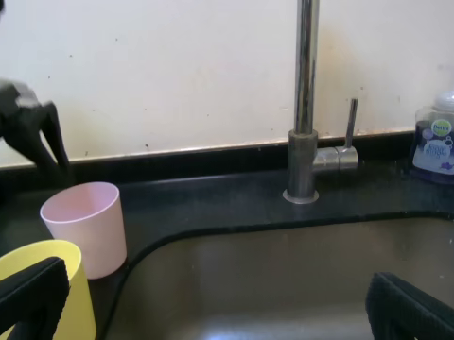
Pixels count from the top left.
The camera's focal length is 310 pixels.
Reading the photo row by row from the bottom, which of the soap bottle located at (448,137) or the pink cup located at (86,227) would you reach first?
the pink cup
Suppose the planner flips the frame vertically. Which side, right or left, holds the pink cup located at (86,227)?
left
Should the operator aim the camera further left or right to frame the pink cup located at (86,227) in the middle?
left
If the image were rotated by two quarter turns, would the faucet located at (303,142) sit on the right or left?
left
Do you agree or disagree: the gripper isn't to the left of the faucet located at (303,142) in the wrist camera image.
disagree
